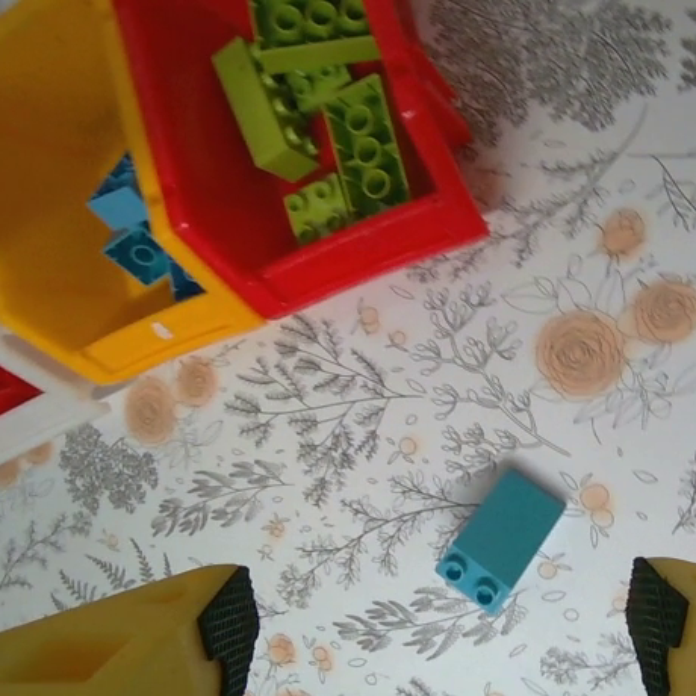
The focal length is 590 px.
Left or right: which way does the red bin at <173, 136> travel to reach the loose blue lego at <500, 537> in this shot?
right
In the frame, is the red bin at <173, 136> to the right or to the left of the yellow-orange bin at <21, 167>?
right
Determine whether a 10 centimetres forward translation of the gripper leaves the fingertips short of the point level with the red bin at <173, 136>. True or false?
true
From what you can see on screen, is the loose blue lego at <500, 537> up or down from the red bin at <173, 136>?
down
